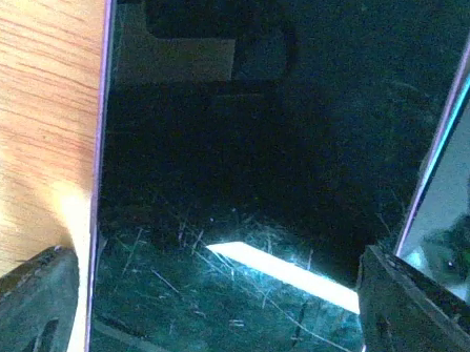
how much distance between gripper fingers and the phone at (284, 59)
0.051 m
